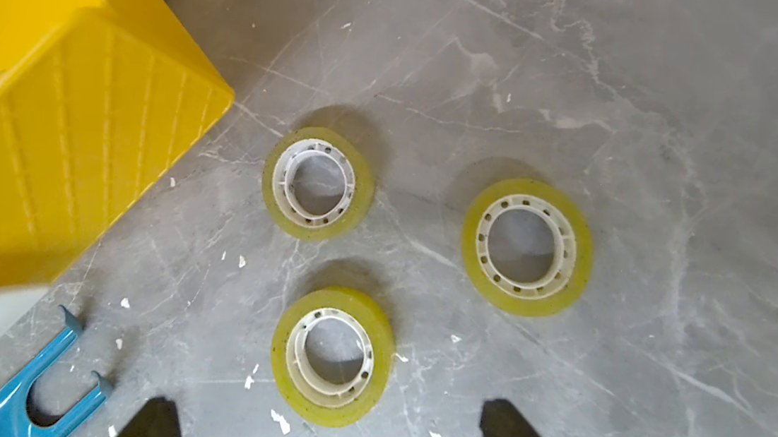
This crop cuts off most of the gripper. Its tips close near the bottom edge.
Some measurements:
[request] Find the left/right offset of the yellow-green tape roll @ (543,296) relative to the tips of the gripper. (Unit: centimeters) Tell me briefly.
[reply] Approximately 8.0 cm right.
